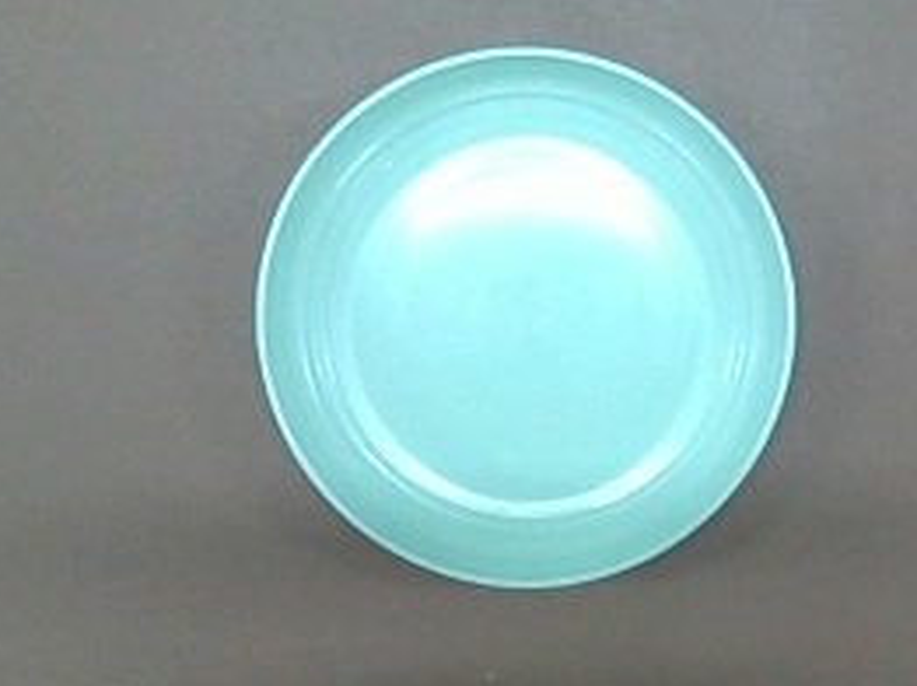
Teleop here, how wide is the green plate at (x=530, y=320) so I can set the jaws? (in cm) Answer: 19.6cm, roughly.
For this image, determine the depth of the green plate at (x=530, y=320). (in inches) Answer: 20.4in or so.
